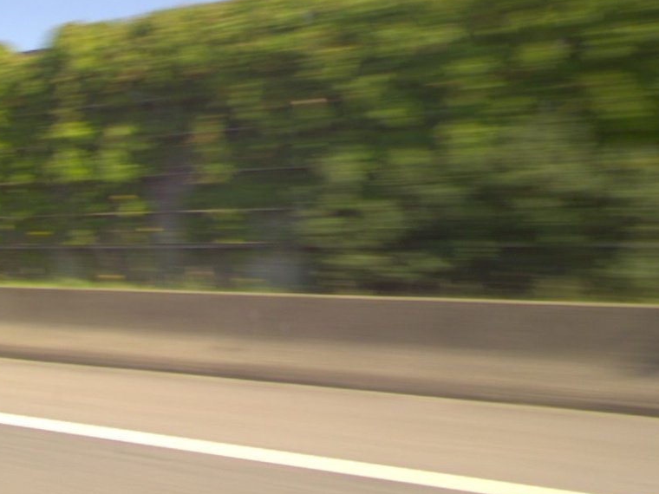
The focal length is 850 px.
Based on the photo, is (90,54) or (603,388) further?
(90,54)

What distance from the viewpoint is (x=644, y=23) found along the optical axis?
8953 millimetres

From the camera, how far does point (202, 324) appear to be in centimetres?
957

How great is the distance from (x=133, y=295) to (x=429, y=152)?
12.7 ft

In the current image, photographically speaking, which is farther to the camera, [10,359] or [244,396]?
[10,359]

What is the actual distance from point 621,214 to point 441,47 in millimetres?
2706

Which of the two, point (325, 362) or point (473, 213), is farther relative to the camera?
point (473, 213)

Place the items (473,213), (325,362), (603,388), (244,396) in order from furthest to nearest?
(473,213), (325,362), (244,396), (603,388)

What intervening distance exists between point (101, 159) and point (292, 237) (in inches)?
135

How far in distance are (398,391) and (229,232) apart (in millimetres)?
4001

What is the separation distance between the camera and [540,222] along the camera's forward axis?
938cm

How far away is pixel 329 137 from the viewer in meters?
10.8

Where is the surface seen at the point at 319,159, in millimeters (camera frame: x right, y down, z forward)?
(-148, -1043, 10639)

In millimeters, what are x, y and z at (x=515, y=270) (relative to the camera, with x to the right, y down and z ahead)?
(2019, 246, 9721)

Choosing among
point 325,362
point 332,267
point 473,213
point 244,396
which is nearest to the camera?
point 244,396

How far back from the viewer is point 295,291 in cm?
1116

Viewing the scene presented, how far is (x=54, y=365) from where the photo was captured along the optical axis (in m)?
10.1

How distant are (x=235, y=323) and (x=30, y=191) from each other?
5385mm

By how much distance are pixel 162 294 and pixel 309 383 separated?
7.21ft

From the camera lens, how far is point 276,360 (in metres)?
9.02

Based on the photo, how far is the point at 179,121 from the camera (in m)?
11.8

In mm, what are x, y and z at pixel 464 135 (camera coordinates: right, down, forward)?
(1481, -1202, 9787)

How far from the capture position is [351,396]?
27.2ft
